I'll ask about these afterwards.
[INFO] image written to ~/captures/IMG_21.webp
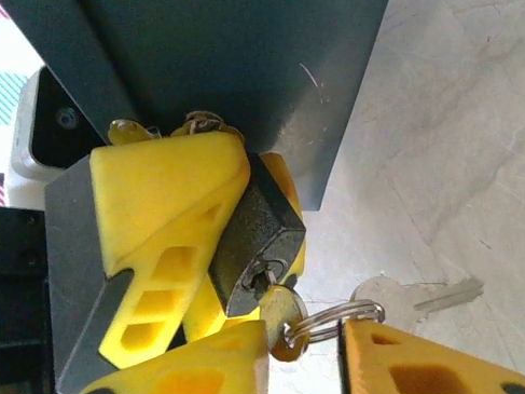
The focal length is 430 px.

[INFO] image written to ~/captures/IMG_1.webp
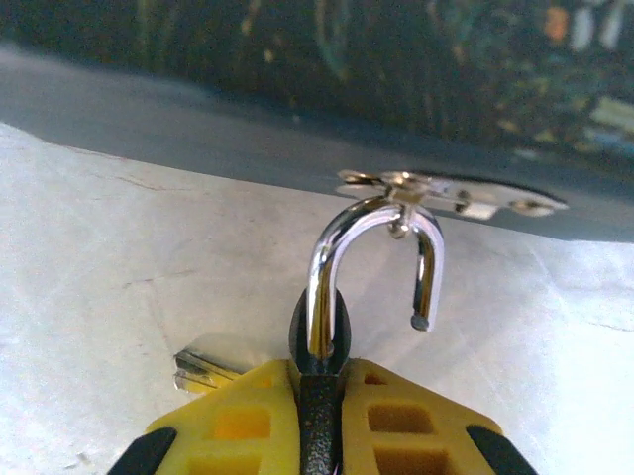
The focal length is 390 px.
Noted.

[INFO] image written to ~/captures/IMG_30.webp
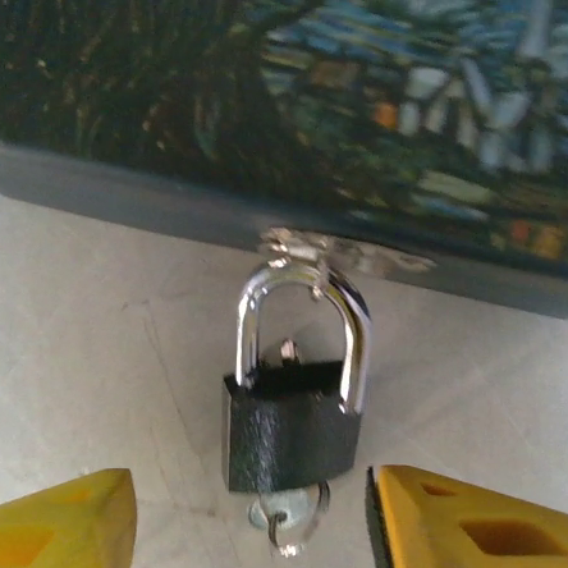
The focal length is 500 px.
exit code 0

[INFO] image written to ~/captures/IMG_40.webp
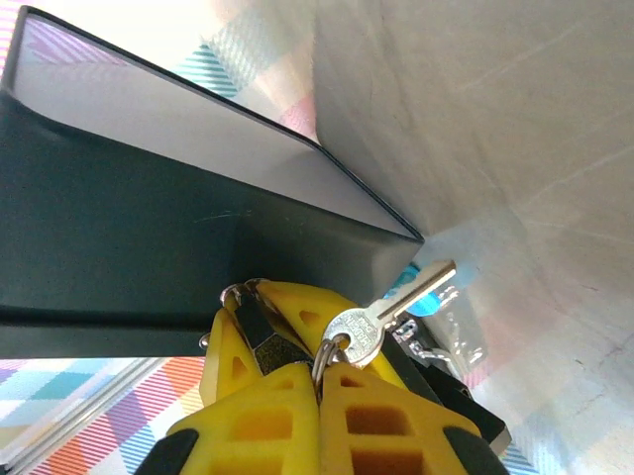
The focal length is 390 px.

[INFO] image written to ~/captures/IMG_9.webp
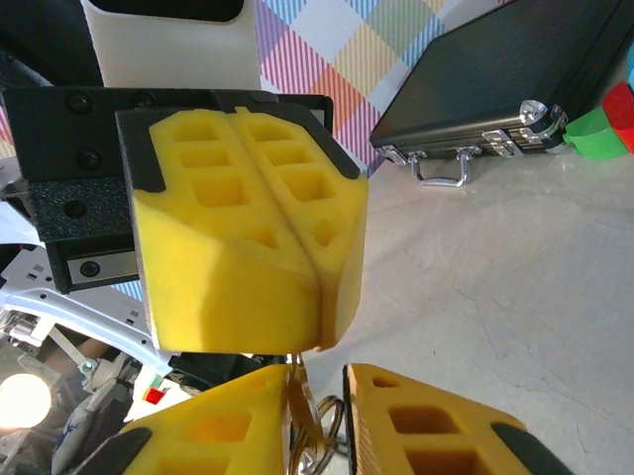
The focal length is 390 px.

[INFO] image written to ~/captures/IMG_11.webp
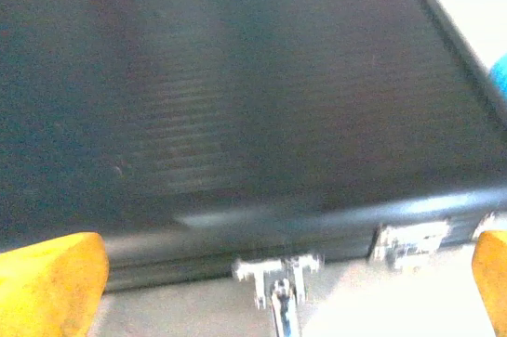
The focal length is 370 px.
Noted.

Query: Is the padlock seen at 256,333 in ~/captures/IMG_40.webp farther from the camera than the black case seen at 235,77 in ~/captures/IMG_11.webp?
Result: No.
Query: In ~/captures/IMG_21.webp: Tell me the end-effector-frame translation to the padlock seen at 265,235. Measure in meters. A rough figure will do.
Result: left by 0.01; up by 0.02; forward by 0.01
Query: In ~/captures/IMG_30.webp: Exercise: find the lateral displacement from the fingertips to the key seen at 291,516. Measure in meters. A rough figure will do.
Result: right by 0.01
